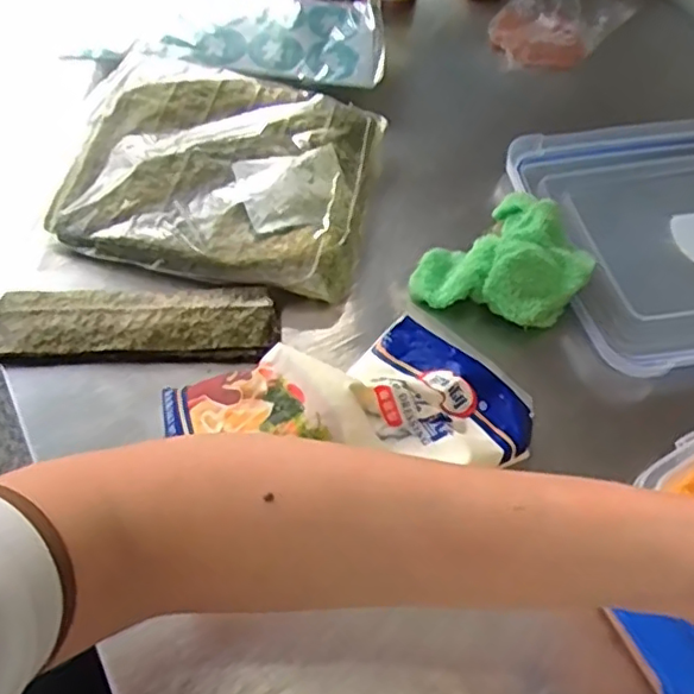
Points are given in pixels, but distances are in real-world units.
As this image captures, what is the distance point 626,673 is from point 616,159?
1.431ft

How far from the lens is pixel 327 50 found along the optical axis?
0.648 metres

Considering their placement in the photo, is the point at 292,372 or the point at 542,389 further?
the point at 542,389

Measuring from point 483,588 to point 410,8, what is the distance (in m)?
0.721

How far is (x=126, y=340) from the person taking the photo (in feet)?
1.559

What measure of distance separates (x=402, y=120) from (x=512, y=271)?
10.03 inches

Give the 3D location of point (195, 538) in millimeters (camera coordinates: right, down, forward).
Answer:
(-54, 68, 244)

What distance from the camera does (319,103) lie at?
601 mm

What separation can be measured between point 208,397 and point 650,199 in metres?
0.428

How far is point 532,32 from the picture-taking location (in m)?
0.727

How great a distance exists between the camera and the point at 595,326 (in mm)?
516

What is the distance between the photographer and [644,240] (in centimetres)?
57.8

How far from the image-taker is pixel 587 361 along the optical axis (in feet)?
1.719

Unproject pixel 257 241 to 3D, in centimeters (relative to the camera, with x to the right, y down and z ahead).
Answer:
(-6.7, -7.9, 51.7)

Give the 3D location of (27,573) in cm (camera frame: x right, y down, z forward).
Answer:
(-9.9, 7.0, 21.4)

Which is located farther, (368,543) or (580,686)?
(580,686)

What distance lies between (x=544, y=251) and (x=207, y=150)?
0.919 feet

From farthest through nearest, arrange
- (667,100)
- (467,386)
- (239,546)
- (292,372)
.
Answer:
(667,100) → (467,386) → (292,372) → (239,546)

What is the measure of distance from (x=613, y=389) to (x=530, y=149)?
23.9 centimetres

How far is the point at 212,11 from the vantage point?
2.444 ft

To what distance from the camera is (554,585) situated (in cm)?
25.1

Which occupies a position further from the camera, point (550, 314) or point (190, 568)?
point (550, 314)

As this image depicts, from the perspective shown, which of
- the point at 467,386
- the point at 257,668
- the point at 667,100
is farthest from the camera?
the point at 667,100
